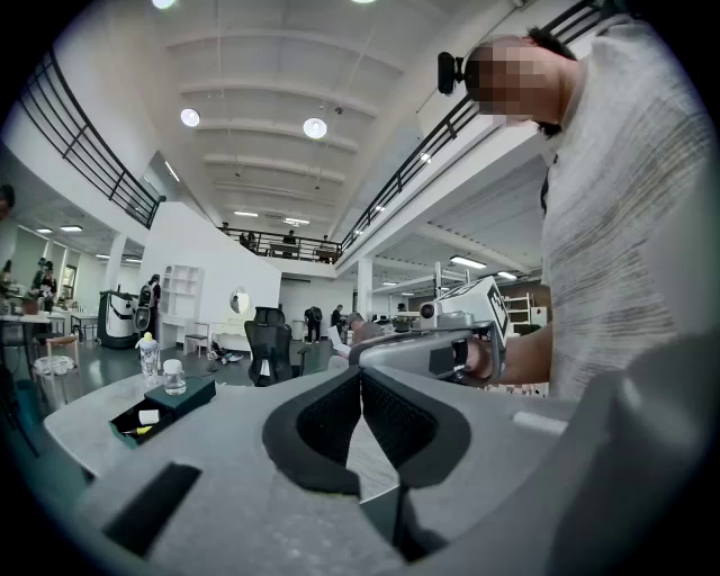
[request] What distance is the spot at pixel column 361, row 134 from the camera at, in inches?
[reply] I'd estimate 145.2 in.
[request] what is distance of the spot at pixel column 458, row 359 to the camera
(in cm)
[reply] The depth is 12.3 cm.
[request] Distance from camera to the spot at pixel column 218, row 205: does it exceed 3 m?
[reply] yes
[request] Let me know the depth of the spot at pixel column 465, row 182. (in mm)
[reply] It's about 1351 mm away.
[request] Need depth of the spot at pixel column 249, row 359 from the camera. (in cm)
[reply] About 296.0 cm.
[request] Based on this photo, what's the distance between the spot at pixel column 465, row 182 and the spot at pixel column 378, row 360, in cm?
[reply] Roughly 189.6 cm.
